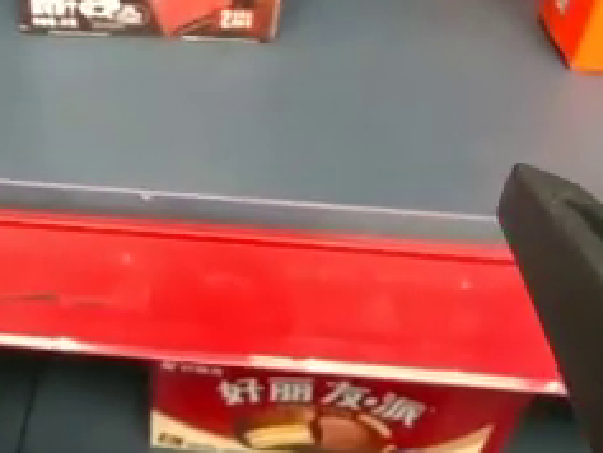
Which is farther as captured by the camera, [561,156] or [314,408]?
[314,408]

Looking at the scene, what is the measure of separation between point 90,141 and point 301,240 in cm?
7.2

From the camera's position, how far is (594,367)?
0.109 metres

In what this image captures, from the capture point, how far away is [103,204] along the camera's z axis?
23.4cm

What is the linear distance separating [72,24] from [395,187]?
5.16 inches

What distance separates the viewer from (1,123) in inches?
9.84

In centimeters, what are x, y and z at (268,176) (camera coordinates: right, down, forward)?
(-1.1, -1.5, 24.9)

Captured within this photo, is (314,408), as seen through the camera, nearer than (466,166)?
No

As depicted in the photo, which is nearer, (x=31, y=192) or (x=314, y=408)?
(x=31, y=192)

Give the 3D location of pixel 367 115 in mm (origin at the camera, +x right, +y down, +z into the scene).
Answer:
(20, -36, 278)

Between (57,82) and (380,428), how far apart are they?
0.447m

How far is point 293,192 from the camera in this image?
24.4 centimetres

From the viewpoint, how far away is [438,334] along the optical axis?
0.817 ft

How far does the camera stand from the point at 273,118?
271 millimetres

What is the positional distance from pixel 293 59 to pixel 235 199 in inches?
3.18

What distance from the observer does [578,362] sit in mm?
113

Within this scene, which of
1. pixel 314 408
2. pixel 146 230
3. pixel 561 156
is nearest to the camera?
pixel 146 230

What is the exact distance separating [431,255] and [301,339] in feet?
0.143

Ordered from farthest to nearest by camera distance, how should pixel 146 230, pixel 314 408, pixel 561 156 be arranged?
pixel 314 408 → pixel 561 156 → pixel 146 230

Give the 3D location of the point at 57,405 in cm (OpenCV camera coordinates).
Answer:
(-20.4, 15.1, 66.9)

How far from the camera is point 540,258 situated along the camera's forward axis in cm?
12.3

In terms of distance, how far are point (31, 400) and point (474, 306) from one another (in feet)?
1.685

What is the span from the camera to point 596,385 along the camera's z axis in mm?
108
